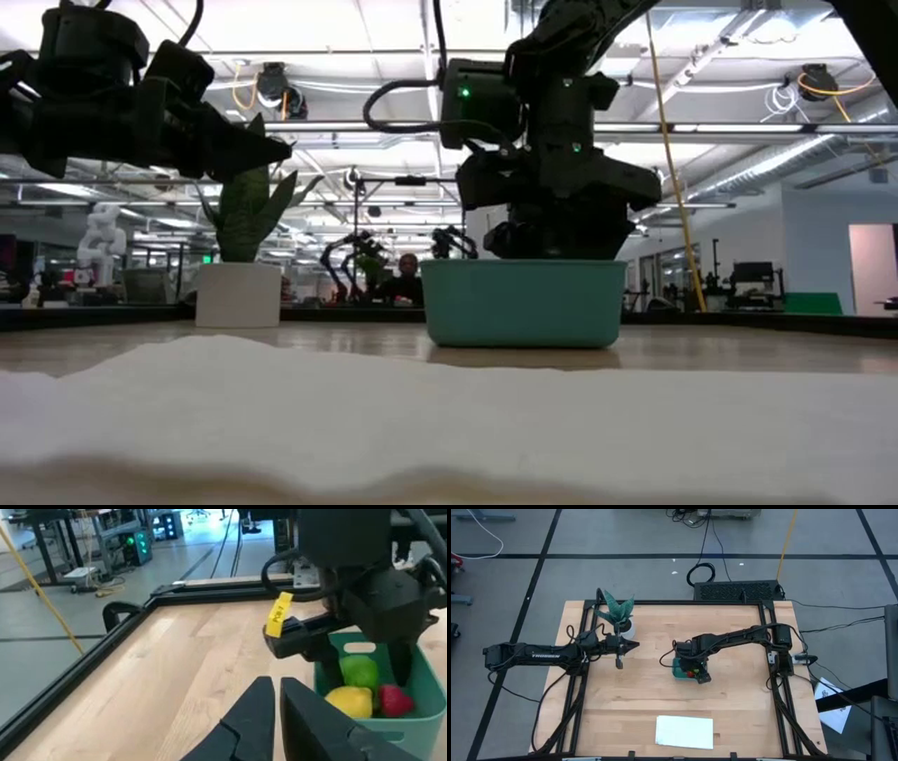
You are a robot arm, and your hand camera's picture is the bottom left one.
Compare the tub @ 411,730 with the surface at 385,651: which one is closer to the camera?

The tub @ 411,730.

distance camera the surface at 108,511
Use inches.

155.5 in.

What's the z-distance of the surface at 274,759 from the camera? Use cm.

31.8 cm.

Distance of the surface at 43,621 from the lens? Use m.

3.225 m.

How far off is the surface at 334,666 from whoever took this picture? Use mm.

324 mm.

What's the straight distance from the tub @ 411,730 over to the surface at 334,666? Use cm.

8.9 cm.

